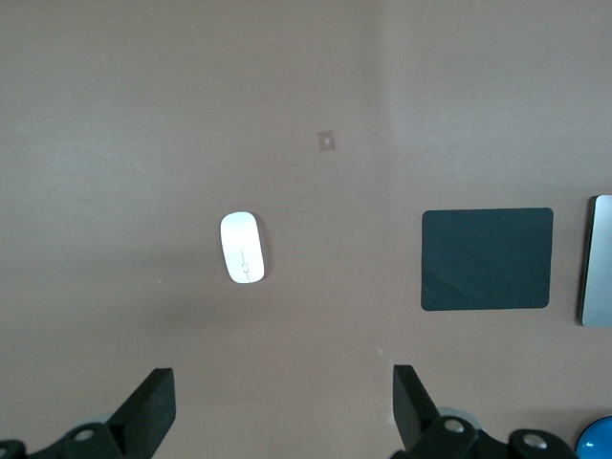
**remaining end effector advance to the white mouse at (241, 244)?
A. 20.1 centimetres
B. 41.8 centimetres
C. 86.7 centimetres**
B. 41.8 centimetres

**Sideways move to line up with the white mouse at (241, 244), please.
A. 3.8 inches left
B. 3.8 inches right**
A. 3.8 inches left

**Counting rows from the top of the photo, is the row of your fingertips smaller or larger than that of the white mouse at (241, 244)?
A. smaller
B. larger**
B. larger

